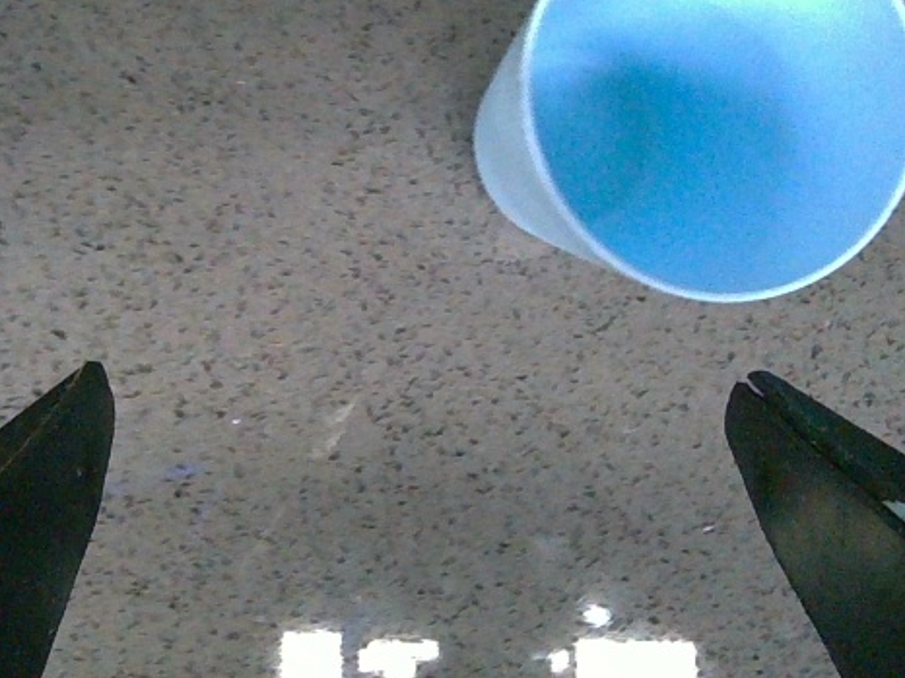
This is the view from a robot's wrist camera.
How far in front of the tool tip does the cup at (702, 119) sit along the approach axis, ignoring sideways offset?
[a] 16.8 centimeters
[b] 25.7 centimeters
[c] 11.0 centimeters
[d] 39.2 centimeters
c
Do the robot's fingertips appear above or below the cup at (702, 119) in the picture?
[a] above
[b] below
b
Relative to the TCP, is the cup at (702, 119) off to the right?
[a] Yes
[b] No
a
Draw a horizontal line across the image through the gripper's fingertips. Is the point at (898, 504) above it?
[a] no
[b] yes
a
